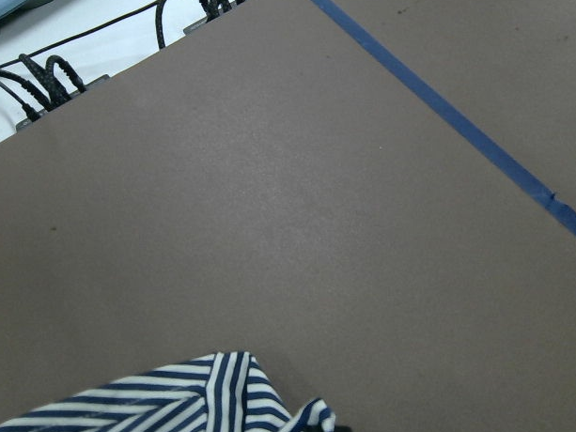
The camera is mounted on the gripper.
> What's the camera depth reading for the spot at (179,124)?
It's 26.1 cm away.
> Depth reading at the spot at (351,124)?
That's 24.9 cm.
> Can you measure the spot at (107,252) to the spot at (508,41)?
It comes to 26.4 cm.
> How far away from the viewer does the spot at (107,252) sit?
About 22.7 cm.
> does the camera sit more than 30 cm from the spot at (560,270)
Return a boolean.
false
> What's the 3D distance the spot at (296,273) to the spot at (179,124)?
Roughly 11.8 cm.
> Guess how far the spot at (296,273) is from the lens.
That's 21.3 cm.
